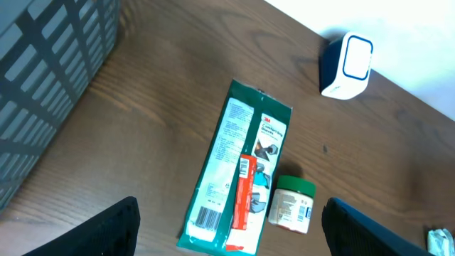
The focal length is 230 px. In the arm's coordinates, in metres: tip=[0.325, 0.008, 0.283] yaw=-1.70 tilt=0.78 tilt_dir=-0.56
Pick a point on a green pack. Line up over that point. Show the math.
Green pack: pixel (254, 117)
Where the gripper would land: (155, 189)
Offset right in the picture ~ 0.166 m
Offset up in the picture ~ 0.133 m
Picture right, in the arm's axes = (cos(yaw), sin(yaw)) = (cos(-1.70), sin(-1.70)) = (-0.129, -0.992)
Picture up, in the arm's axes = (-sin(yaw), cos(yaw)) = (0.992, -0.129)
Move = offset right * picture right + offset up * picture up = 0.166 * (-0.129, -0.992) + 0.133 * (0.992, -0.129) = (0.111, -0.182) m
New position = tip + move = (0.325, 0.008) + (0.111, -0.182) = (0.436, -0.174) m
Length of the move = sqrt(0.111**2 + (-0.182)**2) = 0.213 m
Lined up before the move (within 0.02 m)? 0.213 >= 0.02, so no
